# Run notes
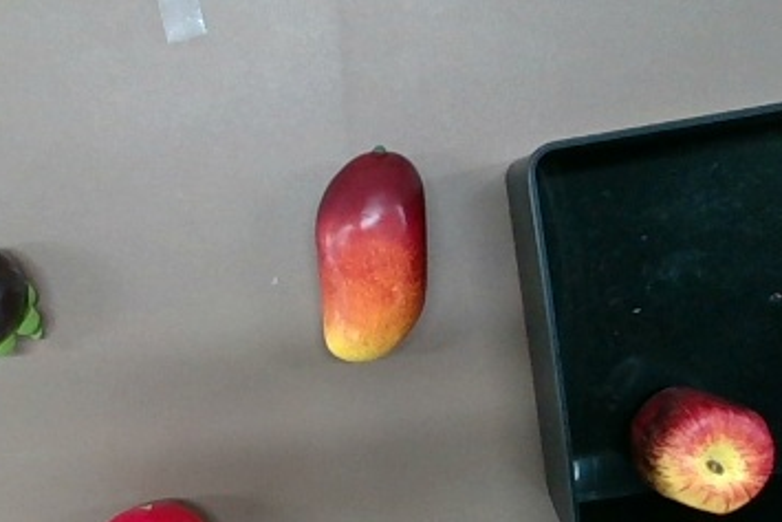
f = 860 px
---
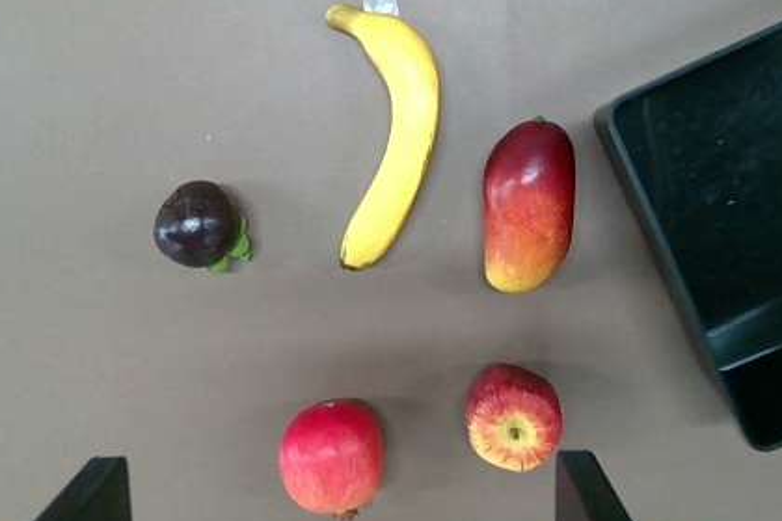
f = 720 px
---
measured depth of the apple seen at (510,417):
49.5 cm
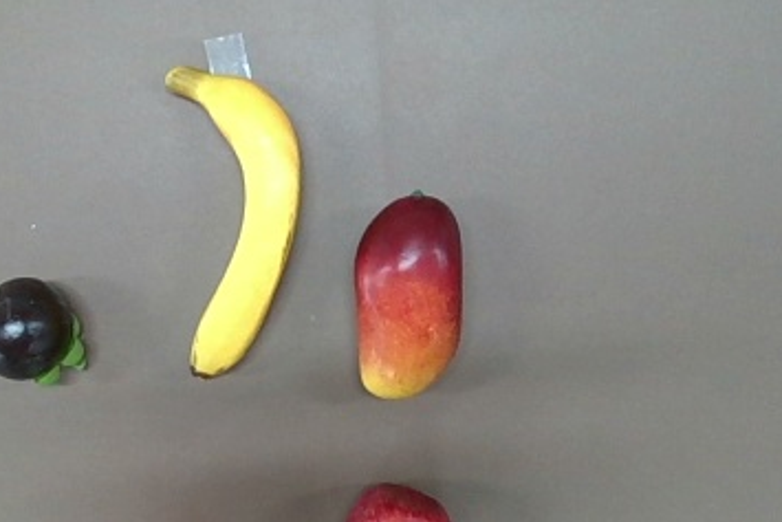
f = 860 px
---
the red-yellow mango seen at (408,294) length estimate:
11.5 cm
